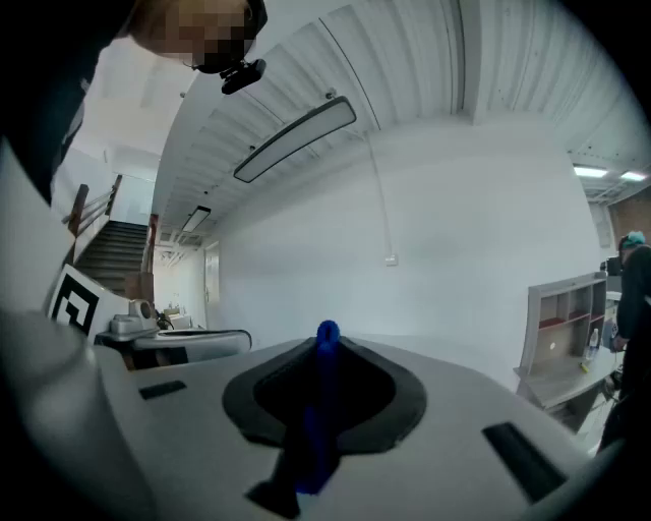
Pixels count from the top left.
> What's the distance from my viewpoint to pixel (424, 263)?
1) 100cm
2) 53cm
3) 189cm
1)
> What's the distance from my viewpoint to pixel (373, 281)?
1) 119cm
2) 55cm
1)
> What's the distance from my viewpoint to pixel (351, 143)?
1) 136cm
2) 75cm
1)
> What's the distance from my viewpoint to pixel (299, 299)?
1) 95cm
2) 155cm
2)
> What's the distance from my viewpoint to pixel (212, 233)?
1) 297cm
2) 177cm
1)
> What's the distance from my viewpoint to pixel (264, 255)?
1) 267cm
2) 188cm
2)
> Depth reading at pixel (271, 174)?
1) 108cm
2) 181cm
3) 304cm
2)
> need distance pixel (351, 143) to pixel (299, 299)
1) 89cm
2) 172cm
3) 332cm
2)
